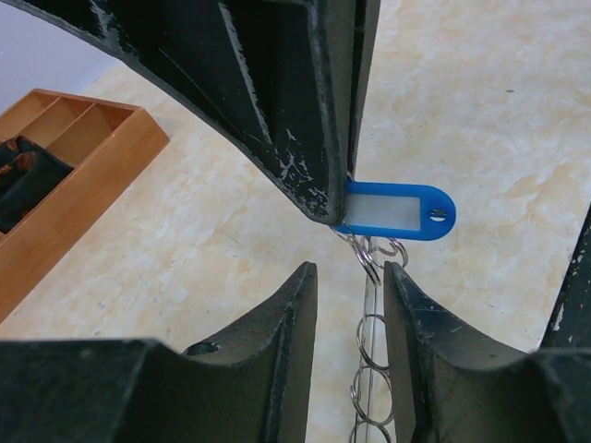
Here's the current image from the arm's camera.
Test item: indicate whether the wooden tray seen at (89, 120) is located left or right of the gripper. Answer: left
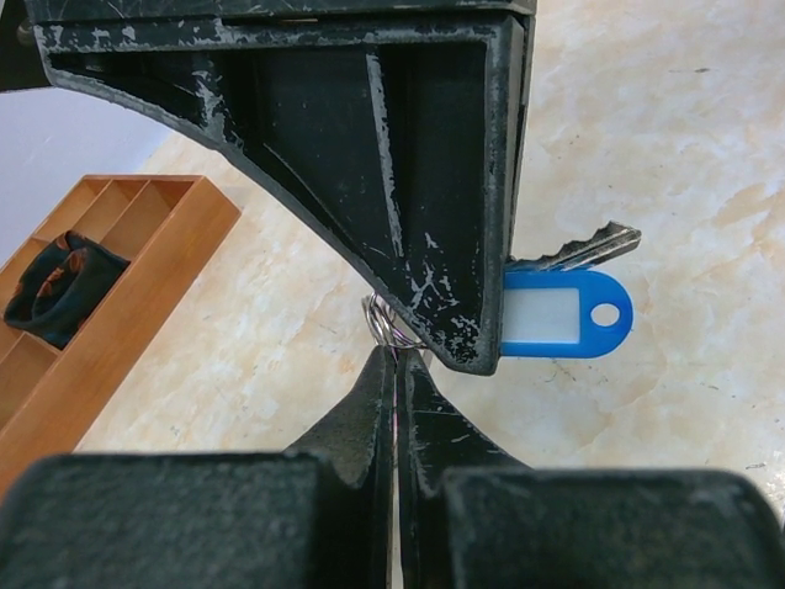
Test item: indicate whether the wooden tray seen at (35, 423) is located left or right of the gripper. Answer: left
